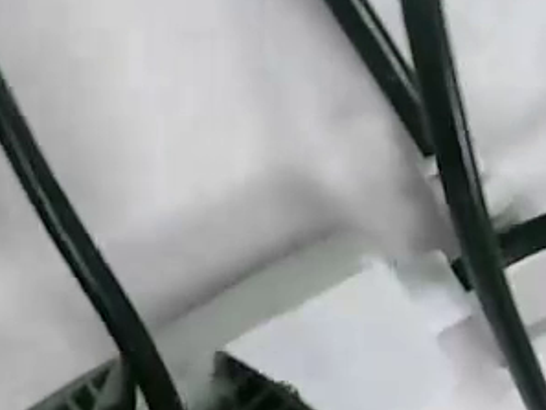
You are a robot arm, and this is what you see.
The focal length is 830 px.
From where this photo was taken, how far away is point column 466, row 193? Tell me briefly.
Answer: 0.11 metres or so.
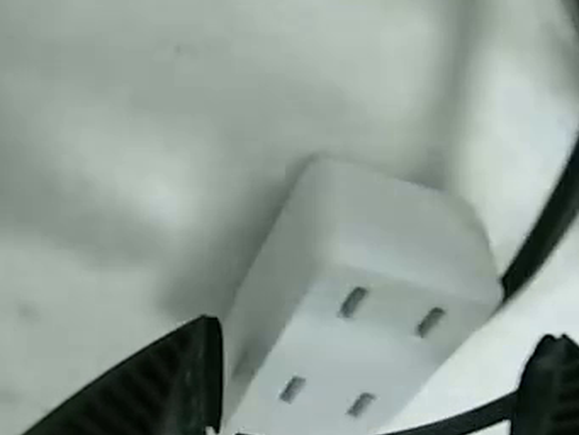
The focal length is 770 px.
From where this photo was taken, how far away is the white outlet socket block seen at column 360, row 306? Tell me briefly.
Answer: 0.11 metres or so.
